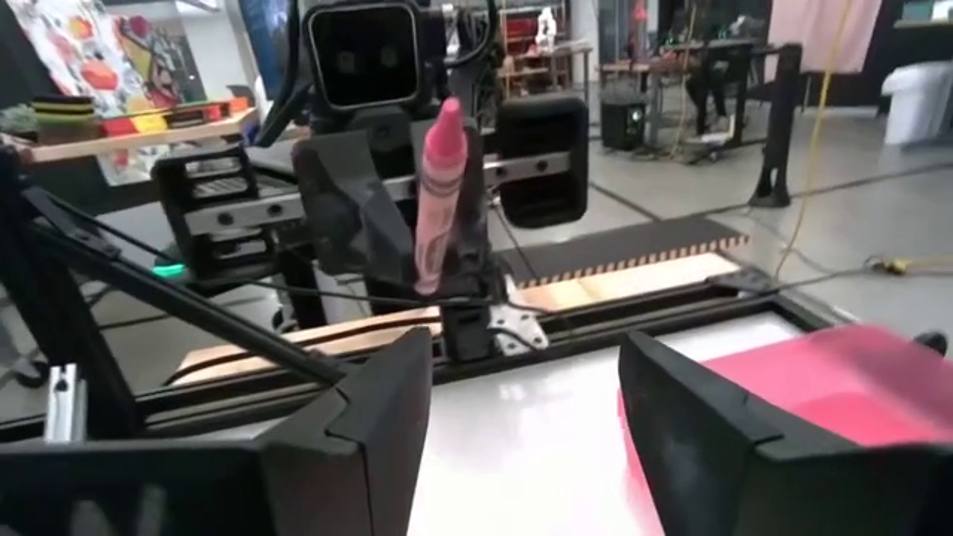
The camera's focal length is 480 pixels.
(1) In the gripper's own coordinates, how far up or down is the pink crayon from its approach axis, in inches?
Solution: Should be 1.7 inches up.
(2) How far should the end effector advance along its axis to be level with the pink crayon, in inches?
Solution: The pink crayon: 1.4 inches.
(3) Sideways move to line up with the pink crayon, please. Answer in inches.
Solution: Should be 0.8 inches left.
